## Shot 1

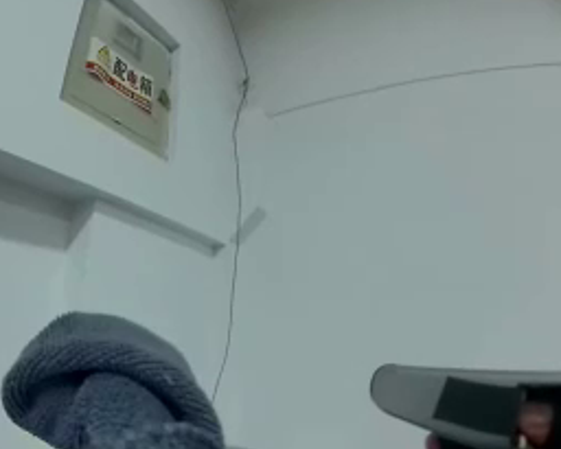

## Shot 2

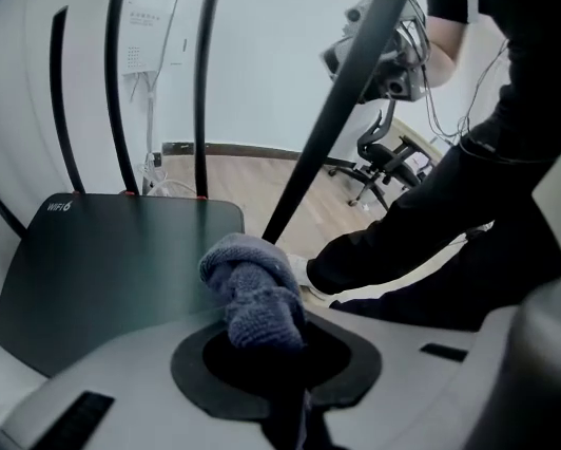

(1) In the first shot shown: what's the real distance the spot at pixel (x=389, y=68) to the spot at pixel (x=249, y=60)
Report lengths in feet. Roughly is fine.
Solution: 2 feet
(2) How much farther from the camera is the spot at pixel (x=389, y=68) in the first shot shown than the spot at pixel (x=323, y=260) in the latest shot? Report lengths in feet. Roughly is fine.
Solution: 3 feet
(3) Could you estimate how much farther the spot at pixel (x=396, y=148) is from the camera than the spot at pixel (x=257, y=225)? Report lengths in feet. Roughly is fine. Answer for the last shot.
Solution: 2 feet
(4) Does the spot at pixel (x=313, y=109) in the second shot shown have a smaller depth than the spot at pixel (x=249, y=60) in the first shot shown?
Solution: Yep
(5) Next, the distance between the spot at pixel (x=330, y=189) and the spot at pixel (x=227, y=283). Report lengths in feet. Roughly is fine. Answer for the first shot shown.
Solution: 2 feet
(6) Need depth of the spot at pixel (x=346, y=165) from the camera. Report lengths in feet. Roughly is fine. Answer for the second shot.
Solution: 6 feet
